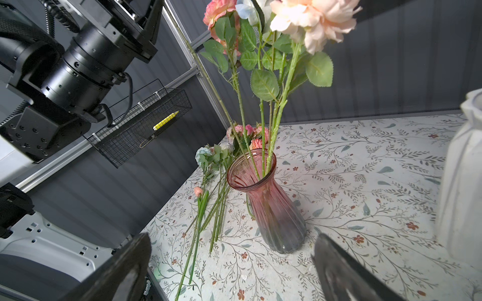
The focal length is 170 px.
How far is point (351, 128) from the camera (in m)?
0.559
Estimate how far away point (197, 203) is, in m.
0.664
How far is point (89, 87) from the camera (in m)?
0.216
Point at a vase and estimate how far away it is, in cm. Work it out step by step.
Position in the image: (282, 225)
Edge pixels: (245, 154), (288, 252)
Size in the image = sqrt((288 - 245)**2 + (252 - 154)**2) = 107 px
True size ~ 21.9 cm
Distance from the camera = focal length * true size / size in the image = 170 * 21.9 / 107 = 34.8 cm
